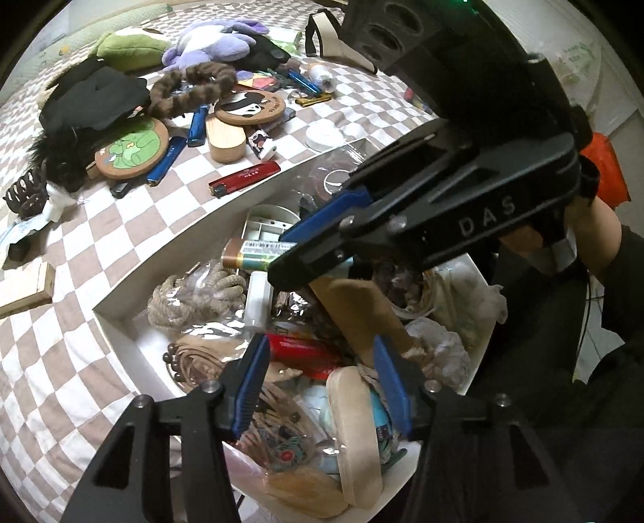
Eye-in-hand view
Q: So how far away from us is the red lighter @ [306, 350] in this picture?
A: 17.1 centimeters.
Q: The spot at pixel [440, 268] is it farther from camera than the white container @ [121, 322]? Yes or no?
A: yes
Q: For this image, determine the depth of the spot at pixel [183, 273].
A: 16.7 centimeters.
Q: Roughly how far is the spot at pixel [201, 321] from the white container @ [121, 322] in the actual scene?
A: Straight line: 6.9 centimeters.
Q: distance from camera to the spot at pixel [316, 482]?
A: Looks like 14.0 centimeters.
